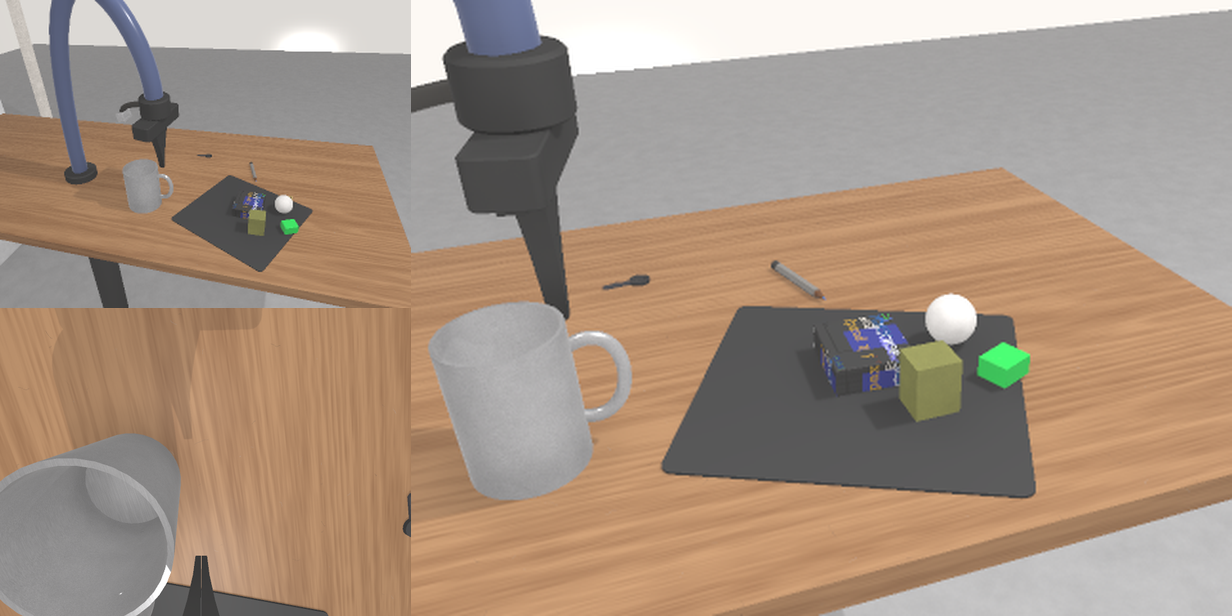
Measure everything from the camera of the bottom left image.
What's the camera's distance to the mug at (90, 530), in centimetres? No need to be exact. 18 cm, roughly.
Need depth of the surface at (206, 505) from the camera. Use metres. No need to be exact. It's roughly 0.21 m from the lens.
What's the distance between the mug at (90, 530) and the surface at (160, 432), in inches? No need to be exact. About 4 in apart.
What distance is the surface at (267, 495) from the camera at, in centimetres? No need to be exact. About 22 cm.
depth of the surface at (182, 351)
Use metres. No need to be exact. Looks like 0.18 m.
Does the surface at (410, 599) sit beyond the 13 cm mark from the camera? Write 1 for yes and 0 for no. 1
